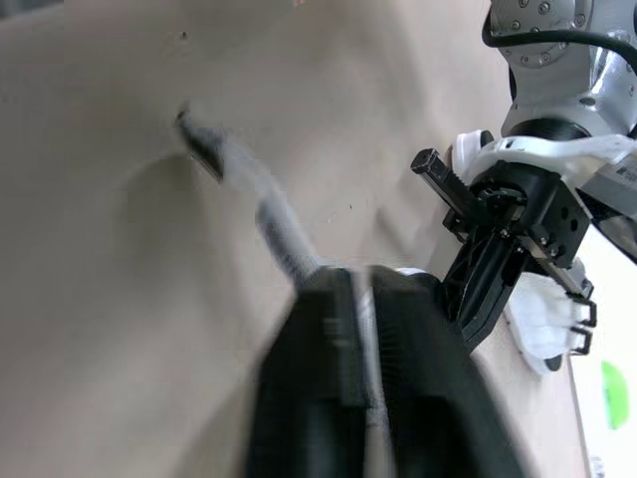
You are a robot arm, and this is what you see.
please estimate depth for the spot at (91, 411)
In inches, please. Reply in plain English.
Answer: The camera sees the spot at (91, 411) at a depth of 3.8 inches.
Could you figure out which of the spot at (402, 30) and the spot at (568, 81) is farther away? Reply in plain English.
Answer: Seen from the camera, of the spot at (402, 30) and the spot at (568, 81) the further one is the spot at (402, 30).
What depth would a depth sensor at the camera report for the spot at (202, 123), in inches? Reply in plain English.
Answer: The distance between the lens and the spot at (202, 123) is 5.4 inches.
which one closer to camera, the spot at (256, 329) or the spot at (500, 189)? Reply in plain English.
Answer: Out of the spot at (256, 329) and the spot at (500, 189), closest to the camera is the spot at (256, 329).
